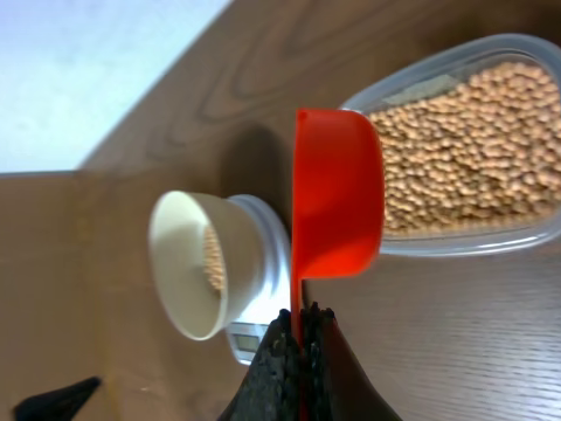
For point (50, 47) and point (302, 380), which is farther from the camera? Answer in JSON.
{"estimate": "point (50, 47)"}
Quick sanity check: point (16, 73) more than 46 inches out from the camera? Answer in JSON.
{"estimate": false}
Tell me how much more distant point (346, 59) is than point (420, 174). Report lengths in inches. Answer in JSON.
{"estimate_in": 3.6}
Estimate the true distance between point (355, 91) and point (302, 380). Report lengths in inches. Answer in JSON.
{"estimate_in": 12.6}
